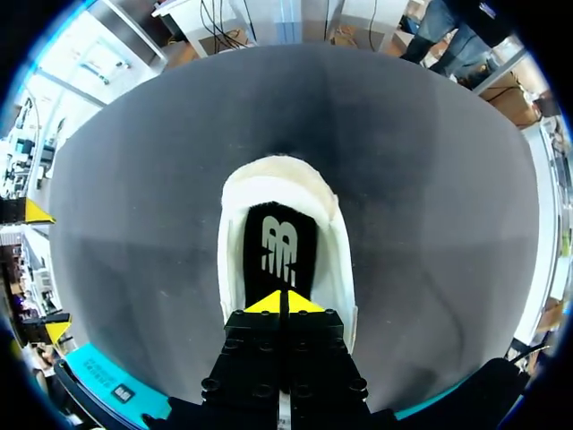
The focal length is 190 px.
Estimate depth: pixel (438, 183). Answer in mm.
I'd estimate 175 millimeters.
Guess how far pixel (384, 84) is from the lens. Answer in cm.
Pixel (384, 84) sits about 18.0 centimeters away.
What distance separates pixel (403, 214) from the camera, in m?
0.180 meters or so.
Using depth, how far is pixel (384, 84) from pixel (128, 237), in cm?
42.0 centimeters or so.
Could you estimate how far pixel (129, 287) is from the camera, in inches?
Maybe 8.2 inches.
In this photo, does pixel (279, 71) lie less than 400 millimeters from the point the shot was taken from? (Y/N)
Y
